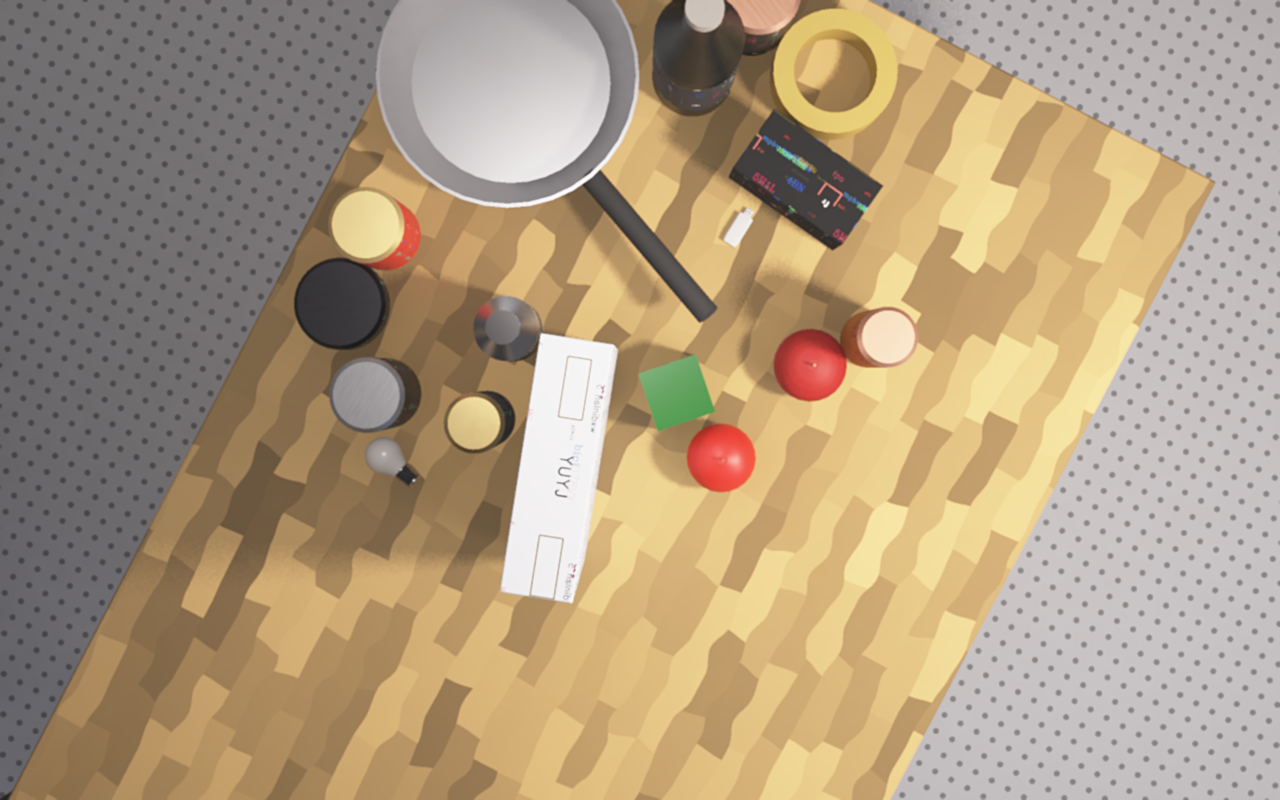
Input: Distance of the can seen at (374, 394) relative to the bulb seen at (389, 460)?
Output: 0.11 m
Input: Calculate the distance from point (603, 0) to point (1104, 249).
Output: 0.52 m
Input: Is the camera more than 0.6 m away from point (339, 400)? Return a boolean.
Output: True
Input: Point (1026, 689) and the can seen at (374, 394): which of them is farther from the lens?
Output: Point (1026, 689)
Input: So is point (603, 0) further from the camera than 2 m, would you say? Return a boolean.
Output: False
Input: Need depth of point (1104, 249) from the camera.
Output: 1.60 m
